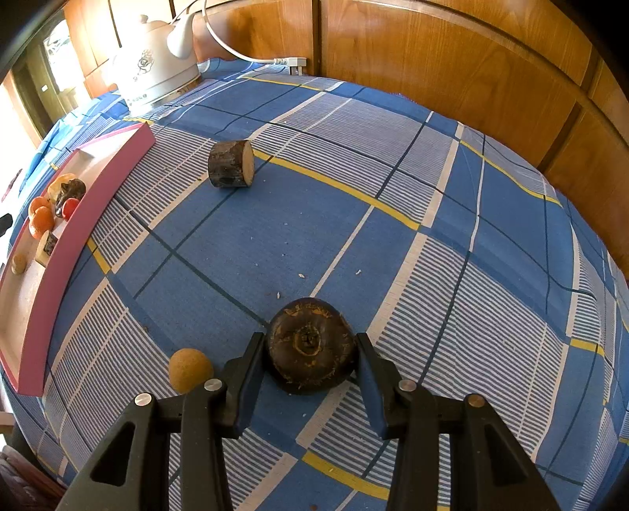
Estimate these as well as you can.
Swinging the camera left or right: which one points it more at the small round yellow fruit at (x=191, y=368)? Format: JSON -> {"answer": "left"}
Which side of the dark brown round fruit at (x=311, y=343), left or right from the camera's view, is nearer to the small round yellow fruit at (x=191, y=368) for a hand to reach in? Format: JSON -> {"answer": "left"}
